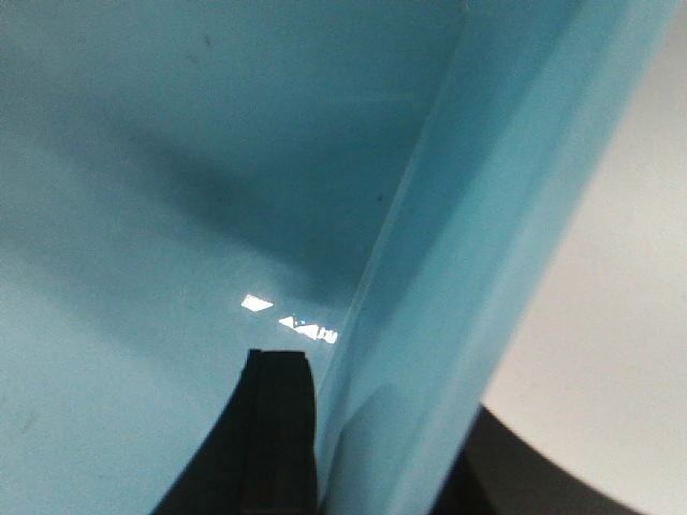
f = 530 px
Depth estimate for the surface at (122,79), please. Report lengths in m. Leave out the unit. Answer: 0.168
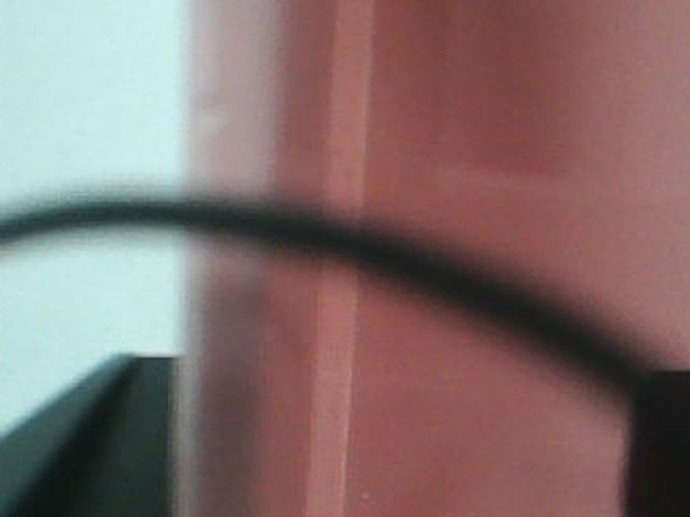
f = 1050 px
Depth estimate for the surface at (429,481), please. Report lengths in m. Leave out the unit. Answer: 0.213
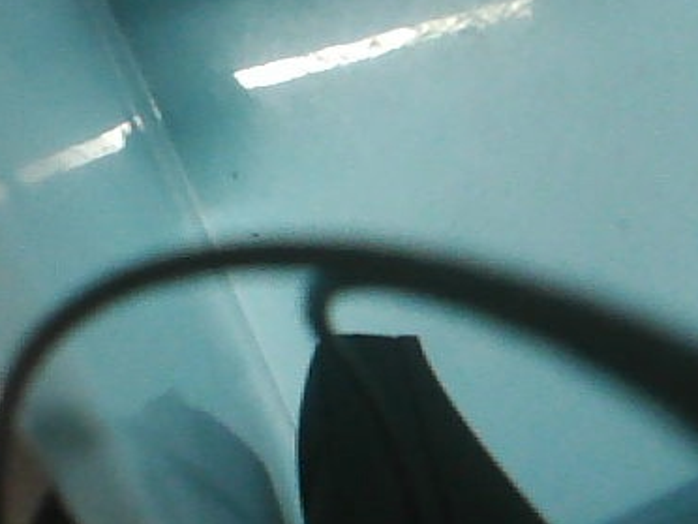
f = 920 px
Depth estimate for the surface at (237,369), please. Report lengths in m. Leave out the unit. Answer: 0.182
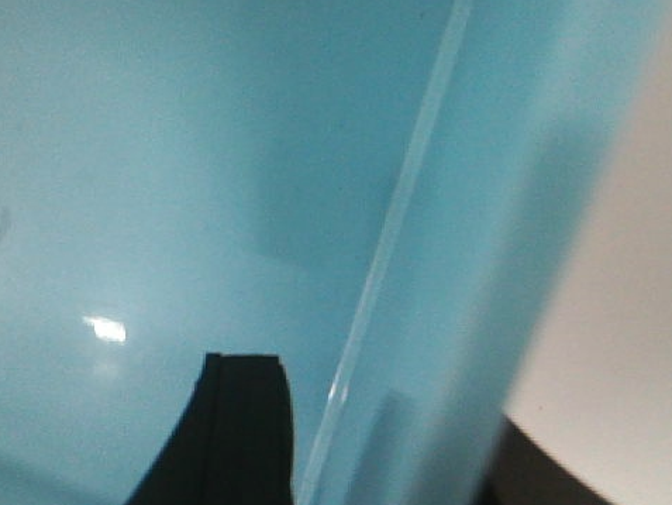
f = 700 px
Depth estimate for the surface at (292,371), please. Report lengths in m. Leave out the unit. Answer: 0.176
